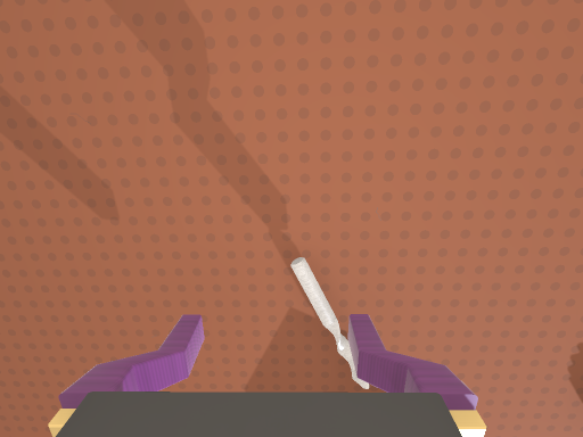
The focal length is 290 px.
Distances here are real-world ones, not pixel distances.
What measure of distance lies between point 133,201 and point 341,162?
3.99 inches

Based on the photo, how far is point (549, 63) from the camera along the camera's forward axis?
11.8 cm

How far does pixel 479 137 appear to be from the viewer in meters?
0.13

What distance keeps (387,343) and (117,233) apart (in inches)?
6.06

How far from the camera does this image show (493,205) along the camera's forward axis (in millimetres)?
136

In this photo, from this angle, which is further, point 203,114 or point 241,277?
point 241,277

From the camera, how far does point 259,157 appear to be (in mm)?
134

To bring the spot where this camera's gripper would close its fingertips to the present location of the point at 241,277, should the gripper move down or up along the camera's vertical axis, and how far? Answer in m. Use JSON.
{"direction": "up", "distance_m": 0.019}

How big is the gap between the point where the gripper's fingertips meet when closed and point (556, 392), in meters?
0.17

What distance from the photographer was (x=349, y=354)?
0.518 feet

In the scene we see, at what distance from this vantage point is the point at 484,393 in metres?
0.17

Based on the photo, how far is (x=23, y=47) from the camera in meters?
0.12

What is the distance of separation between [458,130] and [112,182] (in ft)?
0.53

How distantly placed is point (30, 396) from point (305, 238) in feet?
0.67

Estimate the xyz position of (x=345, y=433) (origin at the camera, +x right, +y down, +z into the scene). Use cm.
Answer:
(1.3, 5.2, 7.1)

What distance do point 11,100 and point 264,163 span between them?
0.12 meters

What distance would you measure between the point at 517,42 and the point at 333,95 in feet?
0.24

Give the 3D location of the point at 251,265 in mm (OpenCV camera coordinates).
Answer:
(-21, 24, 151)

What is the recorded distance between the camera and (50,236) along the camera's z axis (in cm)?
15.1

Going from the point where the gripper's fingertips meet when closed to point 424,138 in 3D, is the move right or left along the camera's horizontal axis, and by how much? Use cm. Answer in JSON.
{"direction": "right", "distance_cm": 6.5}

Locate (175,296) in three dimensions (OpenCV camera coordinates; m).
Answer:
(-0.062, 0.042, 0.159)

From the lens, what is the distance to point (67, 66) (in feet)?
0.41

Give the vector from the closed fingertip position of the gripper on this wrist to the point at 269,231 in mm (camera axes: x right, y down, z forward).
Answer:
(-4, -43, 11)

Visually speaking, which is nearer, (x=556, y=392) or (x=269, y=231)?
(x=269, y=231)
